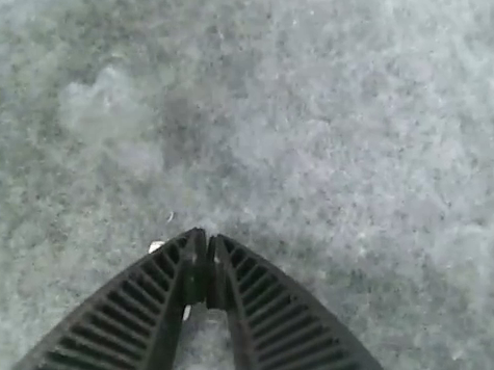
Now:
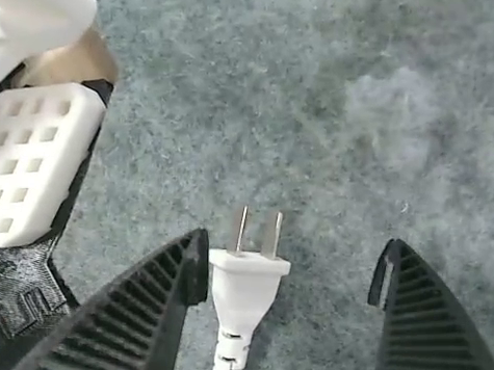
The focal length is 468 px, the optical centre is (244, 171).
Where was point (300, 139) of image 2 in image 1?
[45, 167]
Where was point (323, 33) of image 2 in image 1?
[46, 45]
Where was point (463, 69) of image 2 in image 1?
[198, 56]
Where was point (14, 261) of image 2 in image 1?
out of view
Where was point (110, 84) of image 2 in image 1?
out of view
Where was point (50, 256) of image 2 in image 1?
out of view
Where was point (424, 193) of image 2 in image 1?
[187, 196]
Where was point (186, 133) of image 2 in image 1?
out of view
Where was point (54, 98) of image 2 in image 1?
out of view
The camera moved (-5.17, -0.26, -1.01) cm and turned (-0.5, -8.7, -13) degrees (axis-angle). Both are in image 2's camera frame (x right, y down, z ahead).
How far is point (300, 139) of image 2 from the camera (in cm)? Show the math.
Match in image 1: (45, 167)
Lens distortion: small
Corrected for the turn = (45, 167) rotated by (0.5, 8.7, 13) degrees = (130, 129)
Parallax in x = 130 - 300 = -170 px
Pixels from centre = 130 - 244 = -114 px
Depth = (focal length * move right - pixels from centre * move ahead) / parallax = (468 * (-5.17) - (-114) * (-1.01)) / (-170) = (-2419.56 - 115.14) / (-170) = -2534.7 / (-170) = 14.9 cm
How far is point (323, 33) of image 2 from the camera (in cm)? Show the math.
Match in image 1: (46, 45)
Lens distortion: small
Corrected for the turn = (46, 45) rotated by (0.5, 8.7, 13) degrees = (156, 15)
Parallax in x = 156 - 323 = -167 px
Pixels from centre = 156 - 244 = -88 px
Depth = (focal length * move right - pixels from centre * move ahead) / parallax = (468 * (-5.17) - (-88) * (-1.01)) / (-167) = (-2419.56 - 88.88) / (-167) = -2508.44 / (-167) = 15.0 cm
